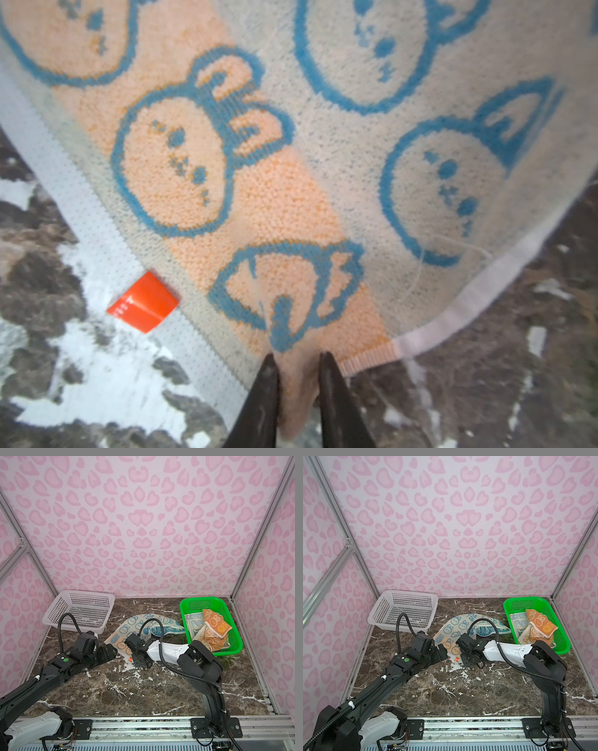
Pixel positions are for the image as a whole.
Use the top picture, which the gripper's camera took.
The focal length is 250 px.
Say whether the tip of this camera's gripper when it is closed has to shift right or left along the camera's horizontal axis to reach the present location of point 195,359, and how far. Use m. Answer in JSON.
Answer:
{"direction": "left", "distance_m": 0.037}

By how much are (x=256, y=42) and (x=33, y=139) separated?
0.080 metres

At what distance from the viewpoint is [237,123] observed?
0.270 feet

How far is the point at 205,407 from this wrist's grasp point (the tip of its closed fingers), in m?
0.038

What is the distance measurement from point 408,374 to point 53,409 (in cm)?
13.5

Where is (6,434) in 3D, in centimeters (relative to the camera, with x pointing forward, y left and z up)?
(9.6, 11.2, -7.6)

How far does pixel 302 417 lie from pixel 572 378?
10.3 centimetres

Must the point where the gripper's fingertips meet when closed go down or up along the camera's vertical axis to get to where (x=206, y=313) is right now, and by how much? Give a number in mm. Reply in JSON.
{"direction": "up", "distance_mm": 21}

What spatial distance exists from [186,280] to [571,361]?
0.146 meters

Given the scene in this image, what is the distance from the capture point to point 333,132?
83 millimetres

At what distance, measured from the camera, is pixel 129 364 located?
0.093m

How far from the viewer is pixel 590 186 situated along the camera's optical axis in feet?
0.281

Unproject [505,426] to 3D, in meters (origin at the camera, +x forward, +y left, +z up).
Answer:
(0.096, -0.080, -0.073)

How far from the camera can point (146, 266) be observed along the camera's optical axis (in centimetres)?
8.8

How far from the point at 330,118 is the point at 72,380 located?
130mm

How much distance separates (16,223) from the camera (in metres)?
0.088

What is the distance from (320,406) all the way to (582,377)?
100 millimetres

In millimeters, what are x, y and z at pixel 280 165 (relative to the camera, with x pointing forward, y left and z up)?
(83, 6, 18)

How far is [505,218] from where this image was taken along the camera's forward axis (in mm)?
86

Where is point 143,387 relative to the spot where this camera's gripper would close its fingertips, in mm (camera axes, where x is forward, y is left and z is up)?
(0, 58, -7)

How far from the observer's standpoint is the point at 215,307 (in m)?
0.089

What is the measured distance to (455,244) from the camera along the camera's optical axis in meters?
0.086
